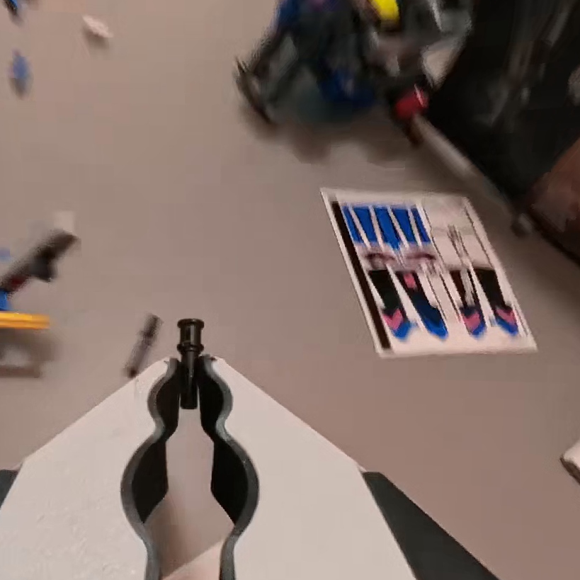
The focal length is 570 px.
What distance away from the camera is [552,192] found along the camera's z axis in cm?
30.5

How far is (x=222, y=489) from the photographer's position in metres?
0.101

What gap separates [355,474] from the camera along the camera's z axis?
0.093 m

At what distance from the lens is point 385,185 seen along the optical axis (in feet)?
0.986

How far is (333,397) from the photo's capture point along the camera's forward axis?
216 mm

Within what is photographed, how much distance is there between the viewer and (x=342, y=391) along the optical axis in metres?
0.219

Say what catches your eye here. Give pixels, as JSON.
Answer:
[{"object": "small black pin", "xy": [188, 345]}]
